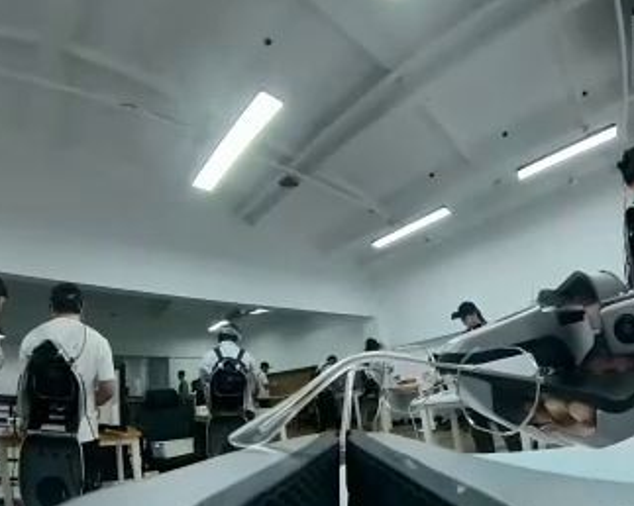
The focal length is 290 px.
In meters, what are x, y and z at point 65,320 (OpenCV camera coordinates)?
(-1.385, 0.330, 1.344)

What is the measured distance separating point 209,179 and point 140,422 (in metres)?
2.376

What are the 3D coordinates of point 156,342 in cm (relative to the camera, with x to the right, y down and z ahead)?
(-324.9, 171.7, 541.0)

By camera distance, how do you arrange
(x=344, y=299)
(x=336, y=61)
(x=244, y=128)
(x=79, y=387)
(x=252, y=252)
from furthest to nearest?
(x=344, y=299), (x=252, y=252), (x=336, y=61), (x=244, y=128), (x=79, y=387)

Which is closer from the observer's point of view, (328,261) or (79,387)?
(79,387)

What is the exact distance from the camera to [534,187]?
12.562 ft

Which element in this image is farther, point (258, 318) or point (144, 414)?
point (258, 318)

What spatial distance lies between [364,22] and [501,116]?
6.399ft

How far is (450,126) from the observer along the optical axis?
3170 mm

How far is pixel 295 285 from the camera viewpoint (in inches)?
182.30

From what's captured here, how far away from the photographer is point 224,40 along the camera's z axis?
229.4 cm

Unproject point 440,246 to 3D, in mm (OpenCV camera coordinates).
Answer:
(2195, -154, 5040)

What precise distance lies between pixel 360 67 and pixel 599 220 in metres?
3.850

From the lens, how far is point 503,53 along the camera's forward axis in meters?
2.336

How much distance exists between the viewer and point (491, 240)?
4417mm

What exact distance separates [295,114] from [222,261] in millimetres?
2057

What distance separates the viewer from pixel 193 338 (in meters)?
5.722

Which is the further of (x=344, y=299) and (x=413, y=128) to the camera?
(x=344, y=299)

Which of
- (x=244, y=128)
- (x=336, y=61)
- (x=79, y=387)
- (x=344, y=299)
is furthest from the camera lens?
(x=344, y=299)

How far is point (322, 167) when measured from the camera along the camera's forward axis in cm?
364.0

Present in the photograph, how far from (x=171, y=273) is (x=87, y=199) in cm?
129.2

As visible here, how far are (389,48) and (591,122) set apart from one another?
2802 mm

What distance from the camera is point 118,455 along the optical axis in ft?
6.884
